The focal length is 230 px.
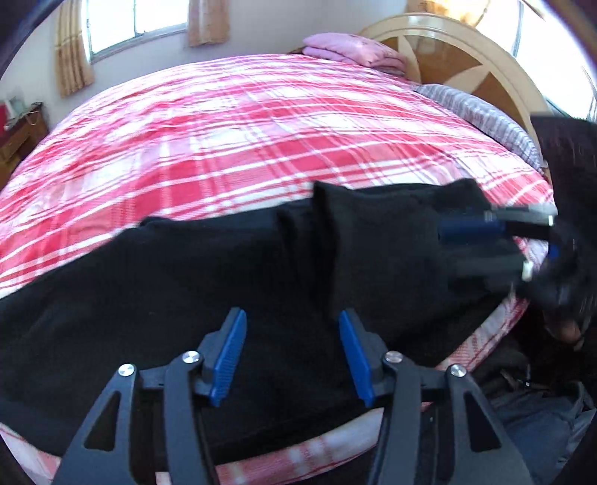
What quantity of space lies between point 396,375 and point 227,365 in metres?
0.063

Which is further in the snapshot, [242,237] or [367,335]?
[242,237]

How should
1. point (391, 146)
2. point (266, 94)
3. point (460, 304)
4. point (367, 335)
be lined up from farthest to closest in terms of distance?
point (266, 94) → point (391, 146) → point (460, 304) → point (367, 335)

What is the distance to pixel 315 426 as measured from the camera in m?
0.107

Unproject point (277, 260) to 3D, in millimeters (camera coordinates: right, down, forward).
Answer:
(-9, 4, 150)

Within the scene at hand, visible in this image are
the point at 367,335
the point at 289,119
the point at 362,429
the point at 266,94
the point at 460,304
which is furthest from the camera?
the point at 266,94

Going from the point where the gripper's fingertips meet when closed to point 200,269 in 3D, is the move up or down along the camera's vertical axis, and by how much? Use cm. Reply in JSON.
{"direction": "up", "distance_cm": 2.5}

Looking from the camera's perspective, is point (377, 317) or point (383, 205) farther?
point (383, 205)

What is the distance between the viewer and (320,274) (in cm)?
14.2

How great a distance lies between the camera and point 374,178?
0.229 m

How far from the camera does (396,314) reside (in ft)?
0.460

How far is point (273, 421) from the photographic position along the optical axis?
0.105m

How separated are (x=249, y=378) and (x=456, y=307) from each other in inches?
6.45

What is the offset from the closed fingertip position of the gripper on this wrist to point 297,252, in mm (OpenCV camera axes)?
(4, -36, 20)

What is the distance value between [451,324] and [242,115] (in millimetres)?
387

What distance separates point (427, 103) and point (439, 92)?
0.645 feet

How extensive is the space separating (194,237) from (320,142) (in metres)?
0.205

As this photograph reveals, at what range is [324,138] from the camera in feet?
0.898

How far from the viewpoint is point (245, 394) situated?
109 mm

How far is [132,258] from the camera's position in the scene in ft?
0.434

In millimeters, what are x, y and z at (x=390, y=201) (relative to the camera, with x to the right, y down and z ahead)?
(87, -47, 185)

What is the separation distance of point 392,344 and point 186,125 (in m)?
0.380

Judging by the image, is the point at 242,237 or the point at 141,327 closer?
the point at 141,327

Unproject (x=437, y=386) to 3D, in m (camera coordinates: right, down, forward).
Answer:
(0.054, 0.049, 0.061)

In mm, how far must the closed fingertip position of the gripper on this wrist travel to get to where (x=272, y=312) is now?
12

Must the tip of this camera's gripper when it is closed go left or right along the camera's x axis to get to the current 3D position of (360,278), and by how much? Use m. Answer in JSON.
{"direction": "right", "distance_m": 0.046}

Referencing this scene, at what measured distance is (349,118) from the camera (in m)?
0.332
